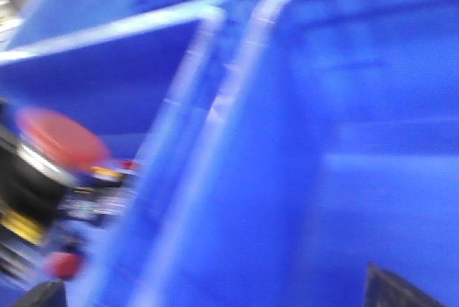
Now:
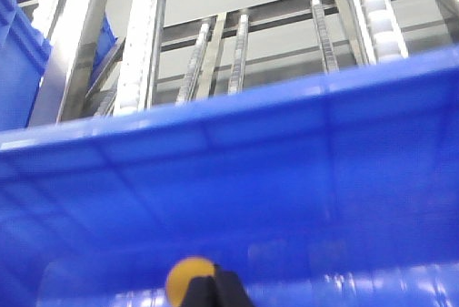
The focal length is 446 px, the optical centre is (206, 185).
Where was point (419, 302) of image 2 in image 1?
out of view
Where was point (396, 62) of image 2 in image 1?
out of view
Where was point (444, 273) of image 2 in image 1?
out of view
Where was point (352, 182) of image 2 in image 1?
out of view
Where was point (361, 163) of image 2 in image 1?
out of view
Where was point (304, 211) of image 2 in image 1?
out of view
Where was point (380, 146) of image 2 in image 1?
out of view
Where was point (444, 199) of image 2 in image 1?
out of view
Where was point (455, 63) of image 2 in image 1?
out of view
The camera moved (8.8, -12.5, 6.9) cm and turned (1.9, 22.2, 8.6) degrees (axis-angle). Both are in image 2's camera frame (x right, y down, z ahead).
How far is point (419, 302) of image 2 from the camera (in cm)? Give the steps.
Same point in image 1: out of view, so can't triangulate
Depth ~ 32.3 cm
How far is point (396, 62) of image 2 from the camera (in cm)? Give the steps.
Same point in image 1: out of view, so can't triangulate
Depth ~ 23.7 cm
